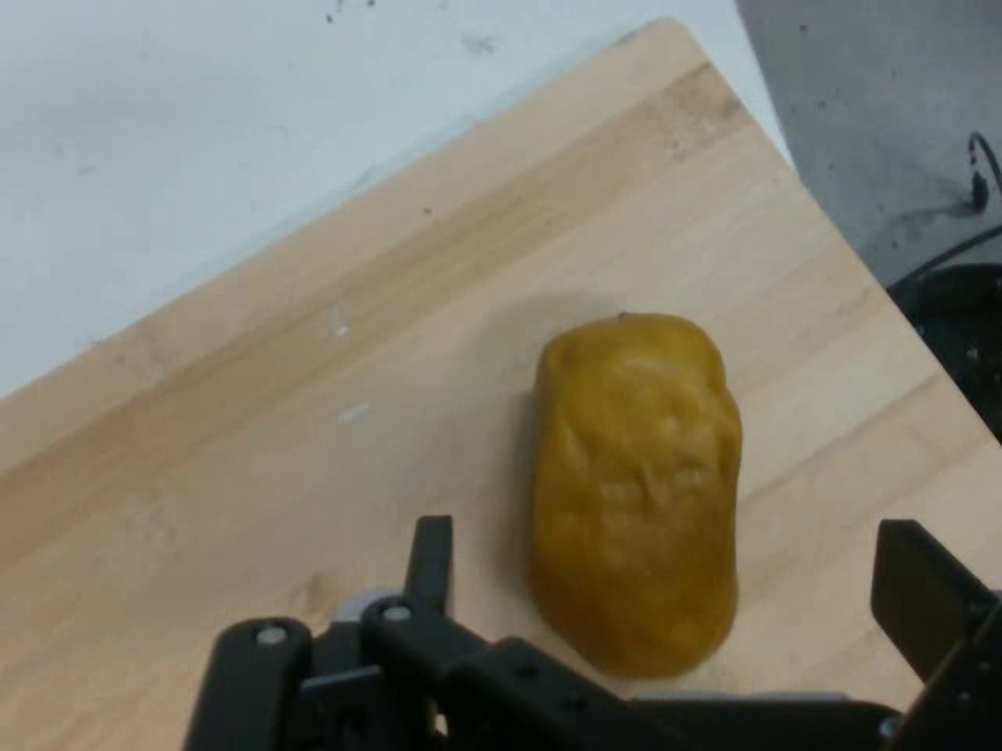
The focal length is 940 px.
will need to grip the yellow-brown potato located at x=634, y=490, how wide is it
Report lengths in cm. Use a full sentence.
To fit around the yellow-brown potato located at x=634, y=490, the fingers should spread 5.2 cm.
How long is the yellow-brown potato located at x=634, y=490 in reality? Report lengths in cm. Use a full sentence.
The physical length of the yellow-brown potato located at x=634, y=490 comes to roughly 9.4 cm.
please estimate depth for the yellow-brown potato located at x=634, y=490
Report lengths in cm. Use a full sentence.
The camera sees the yellow-brown potato located at x=634, y=490 at a depth of 23.1 cm.
